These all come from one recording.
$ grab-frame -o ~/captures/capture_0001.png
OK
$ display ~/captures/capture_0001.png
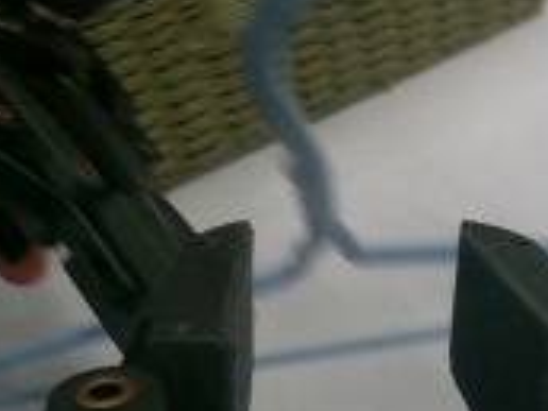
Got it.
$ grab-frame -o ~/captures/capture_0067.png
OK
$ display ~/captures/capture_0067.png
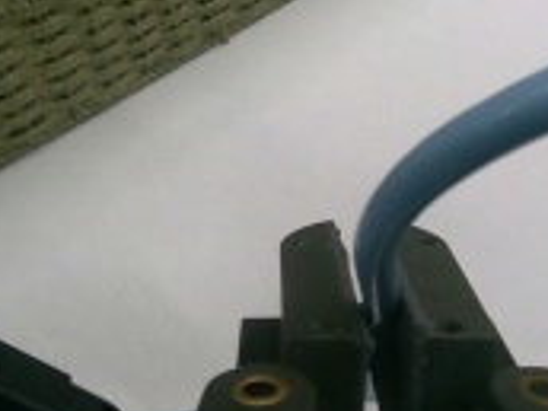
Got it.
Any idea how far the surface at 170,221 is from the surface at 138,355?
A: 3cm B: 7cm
B

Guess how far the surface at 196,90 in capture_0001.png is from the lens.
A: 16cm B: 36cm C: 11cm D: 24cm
B

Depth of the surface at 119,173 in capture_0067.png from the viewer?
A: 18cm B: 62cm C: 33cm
C

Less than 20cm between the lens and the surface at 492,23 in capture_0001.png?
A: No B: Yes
A

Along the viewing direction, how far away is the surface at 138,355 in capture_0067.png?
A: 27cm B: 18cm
A

